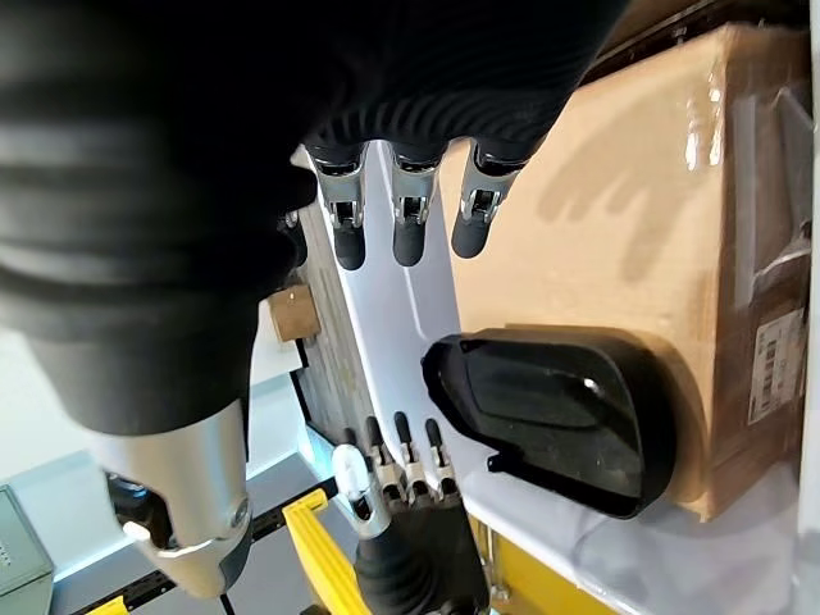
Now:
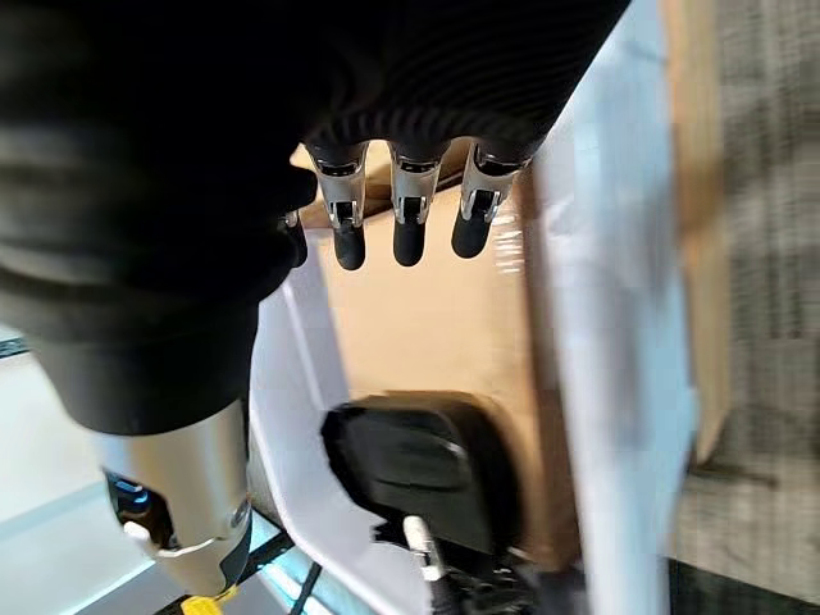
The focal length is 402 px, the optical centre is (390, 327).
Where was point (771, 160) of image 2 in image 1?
out of view
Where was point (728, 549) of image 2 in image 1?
out of view
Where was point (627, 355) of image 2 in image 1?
out of view
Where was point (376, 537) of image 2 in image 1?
[490, 468]
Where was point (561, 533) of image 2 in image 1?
[720, 476]
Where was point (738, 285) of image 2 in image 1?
out of view
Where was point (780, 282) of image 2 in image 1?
out of view
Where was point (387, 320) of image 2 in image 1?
[523, 242]
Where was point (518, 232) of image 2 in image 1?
[725, 119]
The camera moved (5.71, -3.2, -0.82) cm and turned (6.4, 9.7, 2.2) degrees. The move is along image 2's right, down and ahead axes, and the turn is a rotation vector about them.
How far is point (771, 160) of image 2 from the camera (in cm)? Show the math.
In image 1: out of view, so can't triangulate
Depth ≈ 44.1 cm
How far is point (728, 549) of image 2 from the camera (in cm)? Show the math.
In image 1: out of view, so can't triangulate
Depth ≈ 57.0 cm
